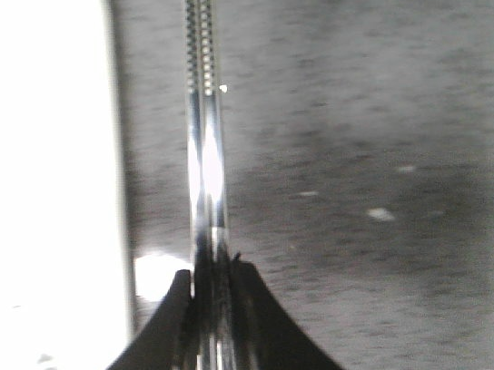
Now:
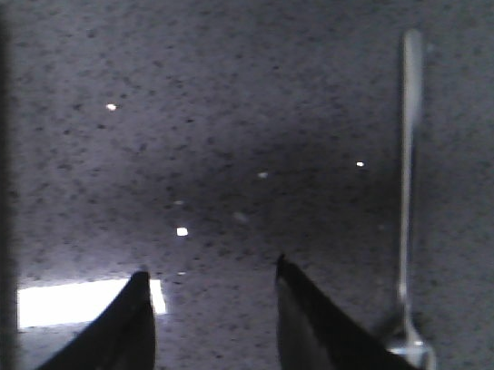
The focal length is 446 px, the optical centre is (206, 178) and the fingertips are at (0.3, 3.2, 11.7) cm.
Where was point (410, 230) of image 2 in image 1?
out of view
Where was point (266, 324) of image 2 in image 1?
[411, 334]
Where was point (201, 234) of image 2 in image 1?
[334, 229]
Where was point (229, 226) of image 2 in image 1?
[366, 223]
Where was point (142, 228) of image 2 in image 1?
[270, 217]
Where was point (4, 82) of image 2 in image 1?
[120, 57]
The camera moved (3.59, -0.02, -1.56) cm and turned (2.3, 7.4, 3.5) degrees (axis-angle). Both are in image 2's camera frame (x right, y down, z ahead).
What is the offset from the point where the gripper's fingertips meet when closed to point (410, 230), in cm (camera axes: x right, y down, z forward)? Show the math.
In image 1: out of view, so can't triangulate
Estimated depth: about 21.6 cm
Right of the camera = (x - centre x) * depth / focal length = (410 - 206) * 21.6 / 446 = 9.9 cm
Down from the camera = (y - centre y) * depth / focal length = (230 - 178) * 21.6 / 446 = 2.5 cm
From the fingertips = (right, down, depth) - fingertips = (9.9, 2.5, 21.6) - (0.3, 3.2, 11.7) = (9.6, -0.7, 9.9) cm
Between the fingers? no
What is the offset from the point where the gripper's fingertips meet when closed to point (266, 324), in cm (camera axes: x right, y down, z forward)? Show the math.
In image 1: (411, 334)
Lens distortion: small
With the camera's turn undone = (411, 334) rotated by (-2.3, -7.4, -3.5) degrees = (356, 335)
Parallax in x = 356 - 266 = 90 px
Pixels from centre = 356 - 206 = 150 px
Depth = (focal length * move right - pixels from centre * move ahead) / parallax = (446 * 3.59 - 150 * (-1.56)) / 90 = (1601.14 - (-234)) / 90 = 1835.14 / 90 = 20.4 cm
Right of the camera = (x - centre x) * depth / focal length = (266 - 206) * 20.4 / 446 = 2.7 cm
Down from the camera = (y - centre y) * depth / focal length = (324 - 178) * 20.4 / 446 = 6.7 cm
From the fingertips = (right, down, depth) - fingertips = (2.7, 6.7, 20.4) - (0.3, 3.2, 11.7) = (2.4, 3.5, 8.7) cm
Between the fingers? no
